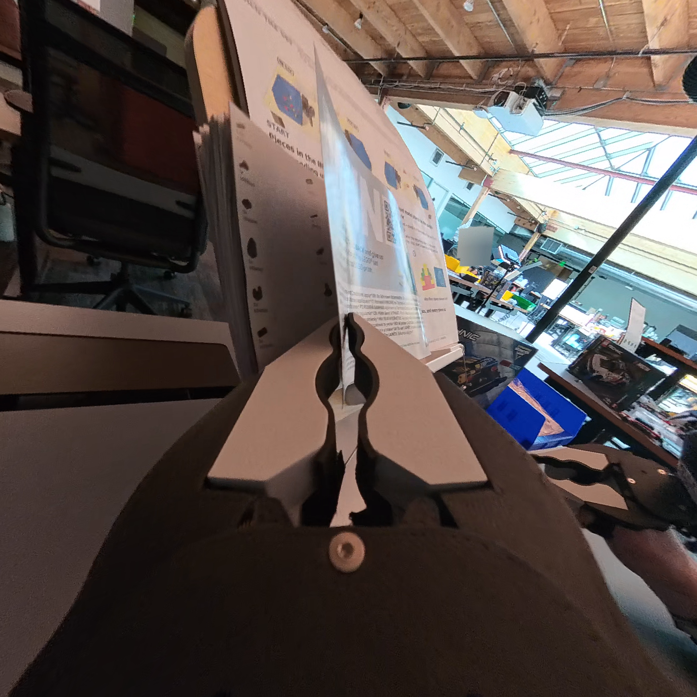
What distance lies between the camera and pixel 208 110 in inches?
5.41

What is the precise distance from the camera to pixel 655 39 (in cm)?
259.2

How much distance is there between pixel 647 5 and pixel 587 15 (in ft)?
3.29

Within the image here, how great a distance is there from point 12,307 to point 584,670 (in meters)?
0.52

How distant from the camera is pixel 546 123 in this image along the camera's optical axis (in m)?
4.57

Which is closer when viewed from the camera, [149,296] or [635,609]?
[635,609]

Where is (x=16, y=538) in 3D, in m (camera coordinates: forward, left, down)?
(0.190, 0.216, 0.124)

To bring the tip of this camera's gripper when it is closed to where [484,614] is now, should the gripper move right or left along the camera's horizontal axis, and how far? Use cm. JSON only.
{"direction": "right", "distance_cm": 2.0}

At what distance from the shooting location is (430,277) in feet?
1.08

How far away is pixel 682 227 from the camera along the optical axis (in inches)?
180.41

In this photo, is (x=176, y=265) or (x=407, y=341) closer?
(x=407, y=341)

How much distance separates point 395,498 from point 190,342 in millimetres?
427

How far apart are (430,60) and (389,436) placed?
20.870ft

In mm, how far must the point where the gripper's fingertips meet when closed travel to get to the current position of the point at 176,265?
1316

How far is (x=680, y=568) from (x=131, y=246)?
5.015ft

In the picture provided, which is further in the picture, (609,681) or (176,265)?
(176,265)

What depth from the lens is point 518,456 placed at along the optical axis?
0.07 meters

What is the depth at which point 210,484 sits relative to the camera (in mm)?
64

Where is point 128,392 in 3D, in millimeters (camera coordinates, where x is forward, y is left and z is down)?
(315, 237, 47)

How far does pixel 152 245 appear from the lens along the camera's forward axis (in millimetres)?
1127

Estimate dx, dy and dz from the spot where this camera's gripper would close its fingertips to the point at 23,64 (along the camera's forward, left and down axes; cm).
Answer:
(58.4, 81.7, -70.0)

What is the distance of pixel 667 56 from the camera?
2.82 meters

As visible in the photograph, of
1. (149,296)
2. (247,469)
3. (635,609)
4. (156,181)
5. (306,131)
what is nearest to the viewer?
(247,469)

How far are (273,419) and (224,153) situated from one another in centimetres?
11.6

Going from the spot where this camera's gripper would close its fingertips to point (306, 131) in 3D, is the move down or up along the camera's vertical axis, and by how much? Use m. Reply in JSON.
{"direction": "up", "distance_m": 0.122}

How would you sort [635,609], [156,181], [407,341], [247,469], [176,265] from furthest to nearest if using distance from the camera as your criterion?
[176,265] > [156,181] > [635,609] > [407,341] > [247,469]

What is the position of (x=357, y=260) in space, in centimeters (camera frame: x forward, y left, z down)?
(17.3, -0.5, -5.2)
